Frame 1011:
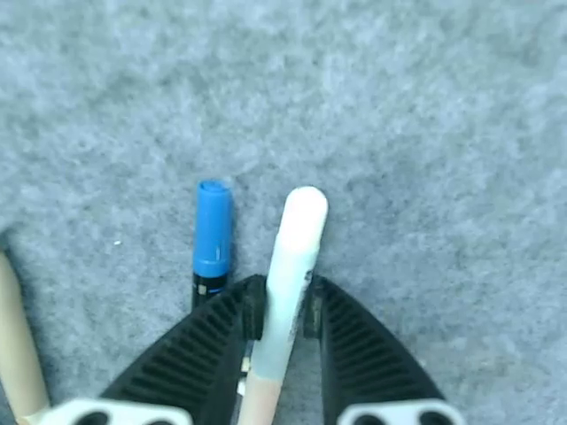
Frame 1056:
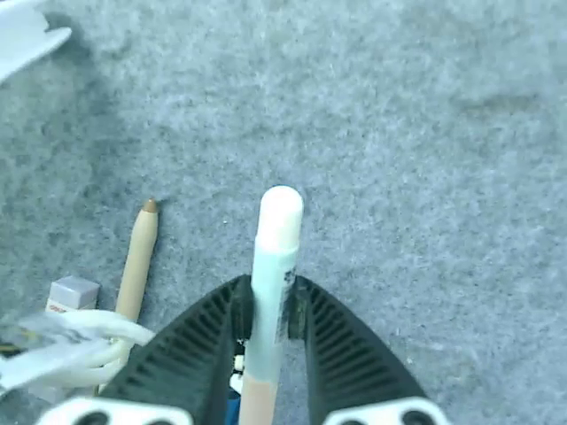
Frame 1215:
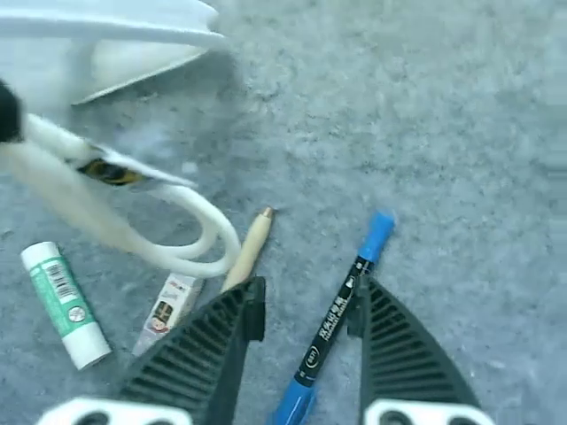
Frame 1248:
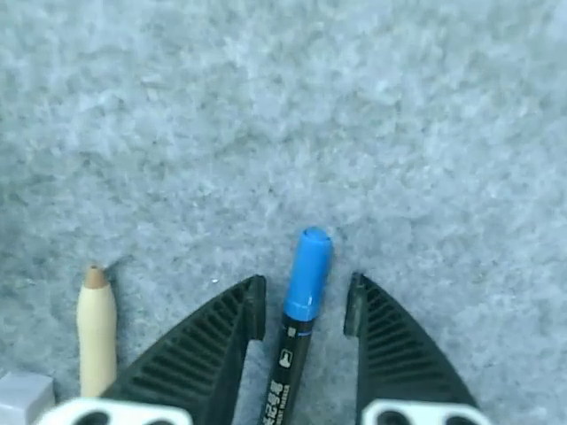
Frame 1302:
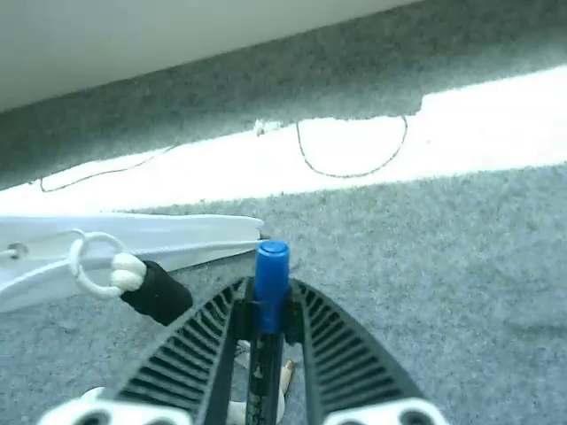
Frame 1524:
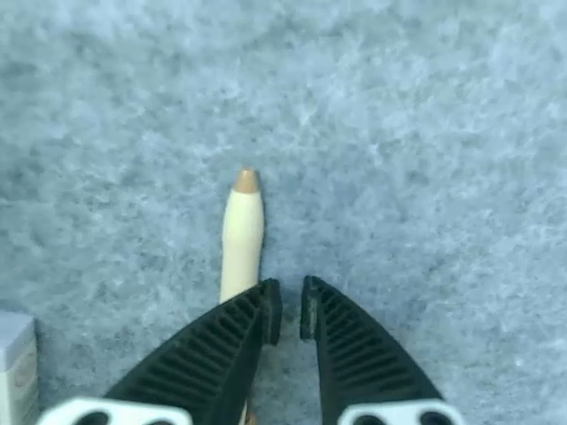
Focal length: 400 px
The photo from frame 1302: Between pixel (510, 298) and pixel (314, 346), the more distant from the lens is pixel (510, 298).
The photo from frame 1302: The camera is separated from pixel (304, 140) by 0.370 m.
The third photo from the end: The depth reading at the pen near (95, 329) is 0.122 m.
